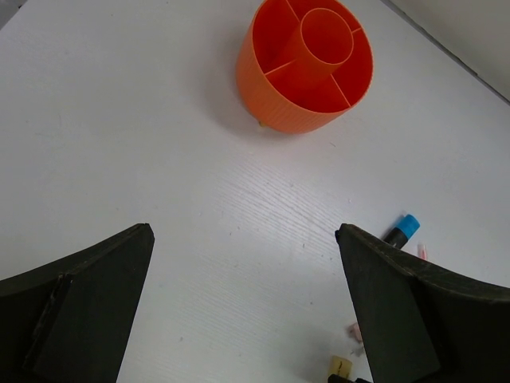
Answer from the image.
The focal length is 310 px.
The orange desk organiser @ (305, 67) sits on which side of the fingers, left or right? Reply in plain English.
To grasp the orange desk organiser @ (305, 67), the jaws have to slide right.
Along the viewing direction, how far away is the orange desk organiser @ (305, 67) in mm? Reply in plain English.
The depth of the orange desk organiser @ (305, 67) is 316 mm.
